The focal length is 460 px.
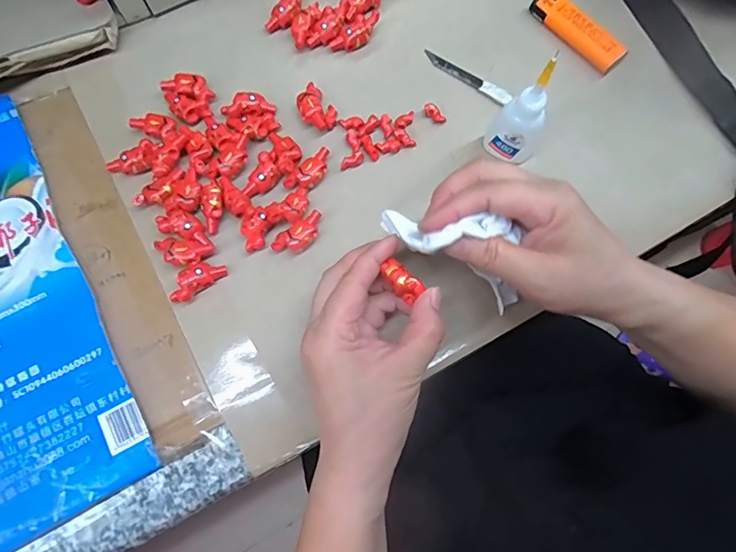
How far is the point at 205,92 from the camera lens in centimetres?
33.4

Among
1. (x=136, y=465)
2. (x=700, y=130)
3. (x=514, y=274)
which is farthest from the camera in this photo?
(x=700, y=130)

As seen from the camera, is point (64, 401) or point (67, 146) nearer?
point (64, 401)

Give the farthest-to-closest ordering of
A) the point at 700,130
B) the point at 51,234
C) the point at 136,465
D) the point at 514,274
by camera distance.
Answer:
1. the point at 700,130
2. the point at 51,234
3. the point at 136,465
4. the point at 514,274

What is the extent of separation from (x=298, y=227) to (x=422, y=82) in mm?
151

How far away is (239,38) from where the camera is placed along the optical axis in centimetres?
36.1

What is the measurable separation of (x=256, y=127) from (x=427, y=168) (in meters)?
0.126

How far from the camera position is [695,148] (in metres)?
0.347

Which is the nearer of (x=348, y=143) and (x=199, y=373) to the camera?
(x=199, y=373)

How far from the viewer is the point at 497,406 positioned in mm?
332

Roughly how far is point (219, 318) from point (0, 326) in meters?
0.139

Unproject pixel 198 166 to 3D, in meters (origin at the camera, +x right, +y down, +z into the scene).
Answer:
(-0.118, -0.077, 0.318)

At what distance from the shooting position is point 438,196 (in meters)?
0.263

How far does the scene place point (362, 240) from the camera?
31.3 centimetres

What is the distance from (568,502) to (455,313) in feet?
0.411

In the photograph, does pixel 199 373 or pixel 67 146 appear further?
pixel 67 146

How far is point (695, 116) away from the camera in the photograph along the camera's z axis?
0.348 m

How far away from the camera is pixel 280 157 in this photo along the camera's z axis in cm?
31.7

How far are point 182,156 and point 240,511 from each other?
107.0cm

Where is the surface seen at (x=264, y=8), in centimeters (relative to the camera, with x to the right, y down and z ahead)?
(-8.3, -21.4, 36.4)

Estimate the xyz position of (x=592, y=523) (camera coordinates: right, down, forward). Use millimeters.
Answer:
(100, 110, 203)

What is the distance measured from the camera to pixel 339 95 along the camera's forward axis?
346 mm

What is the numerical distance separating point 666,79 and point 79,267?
0.455m
